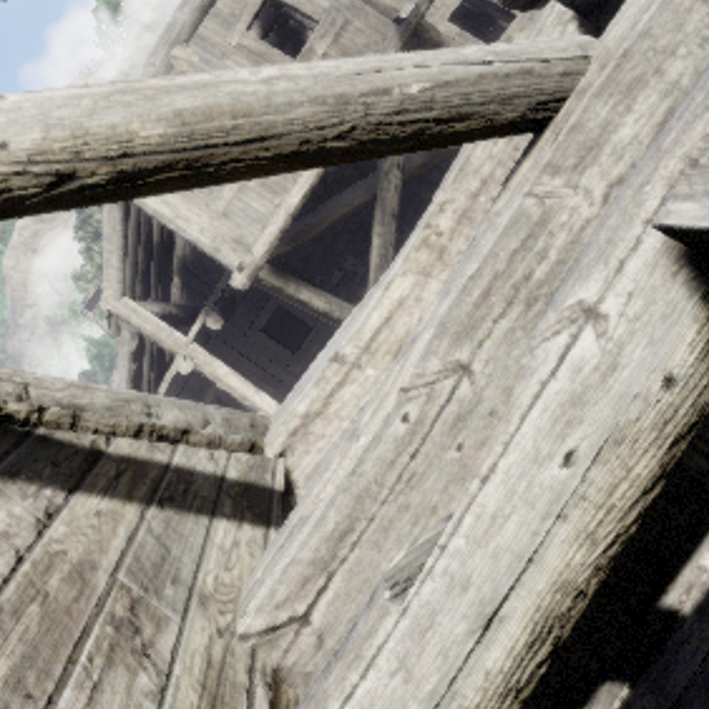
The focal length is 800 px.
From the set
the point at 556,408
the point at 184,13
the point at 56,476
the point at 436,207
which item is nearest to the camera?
the point at 556,408

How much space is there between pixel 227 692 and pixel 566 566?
5.95ft

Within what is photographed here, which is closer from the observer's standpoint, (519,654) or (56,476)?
(519,654)

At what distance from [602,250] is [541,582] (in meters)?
0.83

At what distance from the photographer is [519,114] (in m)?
3.61

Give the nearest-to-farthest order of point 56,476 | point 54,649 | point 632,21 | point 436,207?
1. point 54,649
2. point 632,21
3. point 56,476
4. point 436,207

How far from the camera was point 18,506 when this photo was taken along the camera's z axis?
139 inches

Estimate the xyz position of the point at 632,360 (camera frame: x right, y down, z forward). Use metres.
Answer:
(0.66, -0.01, 2.10)

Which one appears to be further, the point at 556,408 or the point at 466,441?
the point at 466,441

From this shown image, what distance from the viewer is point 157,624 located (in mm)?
3505

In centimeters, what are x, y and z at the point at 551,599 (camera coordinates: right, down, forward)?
(46, 56, 219)

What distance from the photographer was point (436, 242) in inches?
241

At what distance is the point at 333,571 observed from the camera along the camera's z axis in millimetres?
3801

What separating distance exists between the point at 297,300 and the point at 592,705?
300 inches

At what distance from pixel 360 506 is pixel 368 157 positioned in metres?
1.52

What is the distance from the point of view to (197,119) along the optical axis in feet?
9.47

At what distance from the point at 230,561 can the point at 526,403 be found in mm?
2609

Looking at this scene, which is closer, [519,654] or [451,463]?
[519,654]

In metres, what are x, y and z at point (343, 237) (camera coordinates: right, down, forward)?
(-0.23, -2.18, 14.55)

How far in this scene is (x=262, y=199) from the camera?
1222cm

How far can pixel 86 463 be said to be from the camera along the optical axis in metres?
4.27

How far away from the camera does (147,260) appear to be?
17.1 m

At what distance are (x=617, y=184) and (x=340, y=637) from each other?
2.30 meters
